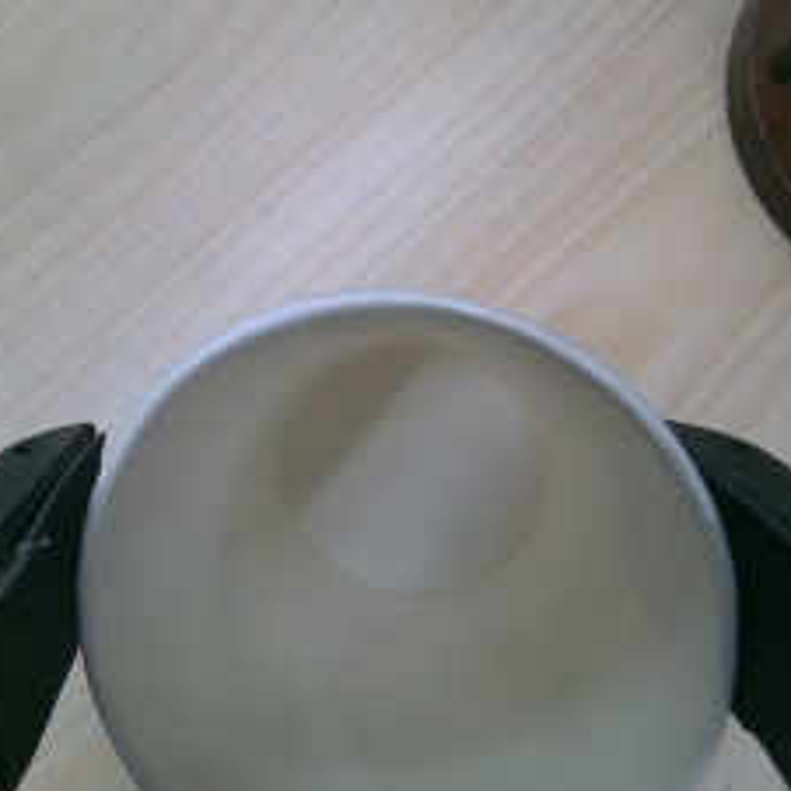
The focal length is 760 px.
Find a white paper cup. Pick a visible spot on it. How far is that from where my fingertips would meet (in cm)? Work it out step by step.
Where the fingertips would meet: pixel (362, 470), depth ≈ 11.4 cm
White paper cup: pixel (407, 593), depth ≈ 13.2 cm
Forward = object depth − fingertip depth = 13.2 − 11.4 = 1.8 cm
Right of the fingertips ≈ 0.9 cm
Down from the fingertips ≈ 2.3 cm
Total distance = √(forward² + right² + down²) = √(1.8² + 0.9² + 2.3²) = 3.1 cm
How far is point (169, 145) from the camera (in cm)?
17.5
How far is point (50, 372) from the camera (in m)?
0.171
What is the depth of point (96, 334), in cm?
17.2
